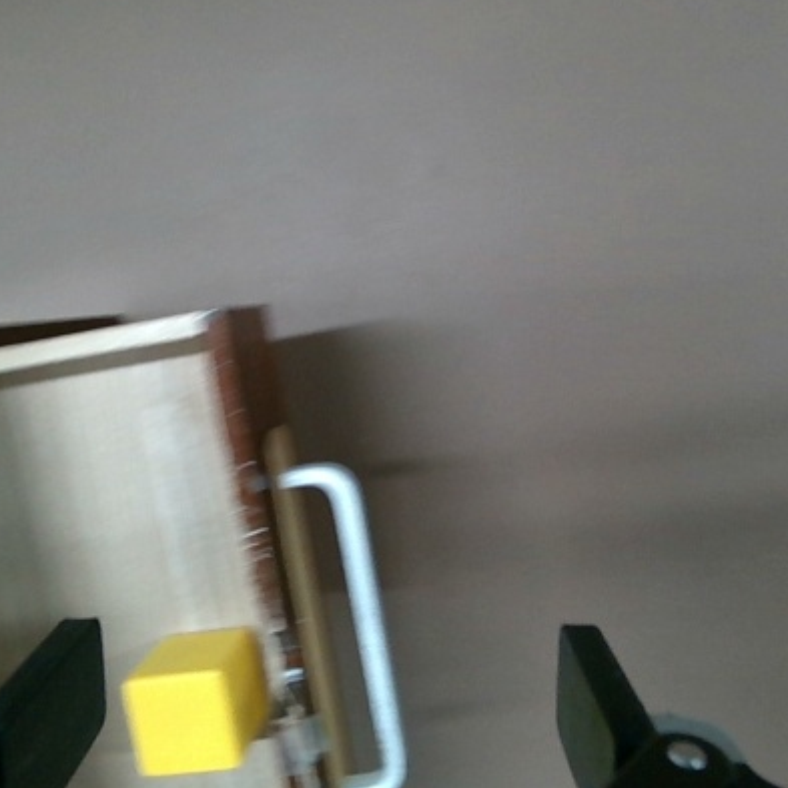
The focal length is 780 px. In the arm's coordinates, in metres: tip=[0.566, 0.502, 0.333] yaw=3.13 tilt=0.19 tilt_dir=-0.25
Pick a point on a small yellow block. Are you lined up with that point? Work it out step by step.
Small yellow block: pixel (195, 700)
Spot straight below the gripper: (467, 418)
Gap right in the picture ≈ -0.113 m
Gap up in the picture ≈ -0.111 m
Picture right, in the arm's axes = (cos(yaw), sin(yaw)) = (cos(3.13), sin(3.13)) = (-1.000, 0.012)
Picture up, in the arm's axes = (-sin(yaw), cos(yaw)) = (-0.012, -1.000)
Move = gap right × picture right + gap up × picture up = -0.113 × (-1.000, 0.012) + (-0.111) × (-0.012, -1.000) = (0.114, 0.110) m
New position = tip + move = (0.566, 0.502) + (0.114, 0.110) = (0.680, 0.612) m
Length of the move = √(0.114² + 0.110²) = 0.158 m
Lined up (within 0.02 m)? 0.158 ≥ 0.02, so no
